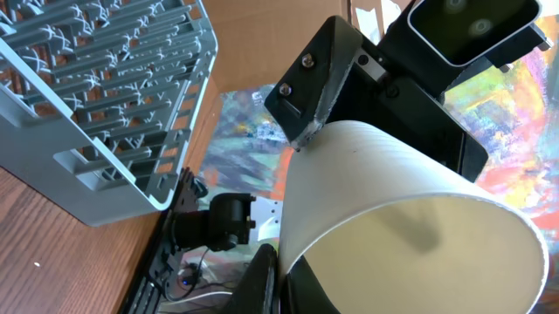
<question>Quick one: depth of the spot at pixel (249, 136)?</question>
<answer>Somewhere near 100.3 cm.</answer>
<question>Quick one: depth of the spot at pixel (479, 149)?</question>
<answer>Somewhere near 16.1 cm.</answer>
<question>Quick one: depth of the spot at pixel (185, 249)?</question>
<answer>Somewhere near 48.8 cm.</answer>
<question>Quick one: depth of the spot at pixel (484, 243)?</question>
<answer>Somewhere near 9.9 cm.</answer>
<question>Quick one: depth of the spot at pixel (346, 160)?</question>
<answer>Somewhere near 9.6 cm.</answer>
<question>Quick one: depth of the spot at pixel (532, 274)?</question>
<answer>Somewhere near 8.4 cm.</answer>
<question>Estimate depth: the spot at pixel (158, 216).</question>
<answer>That's 49.8 cm.</answer>
